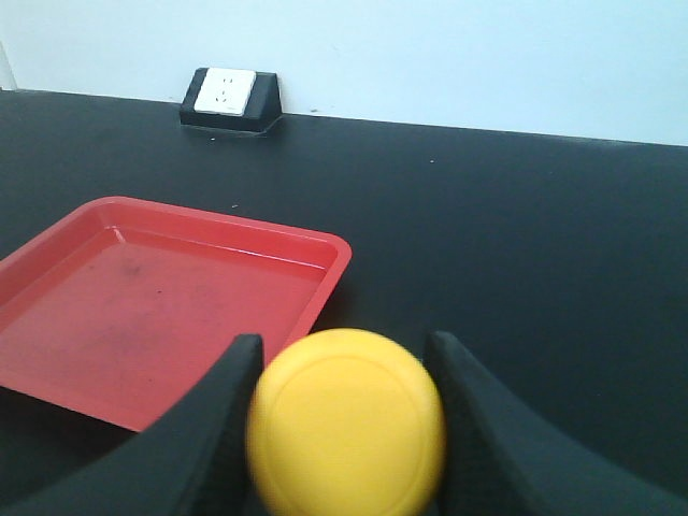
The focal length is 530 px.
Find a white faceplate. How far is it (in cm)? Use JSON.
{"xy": [226, 96], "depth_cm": 87.2}
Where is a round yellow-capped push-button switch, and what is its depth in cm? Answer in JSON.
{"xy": [346, 421], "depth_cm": 8.6}
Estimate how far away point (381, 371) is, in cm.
9.9
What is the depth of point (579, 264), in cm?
55.6
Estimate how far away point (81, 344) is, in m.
0.478
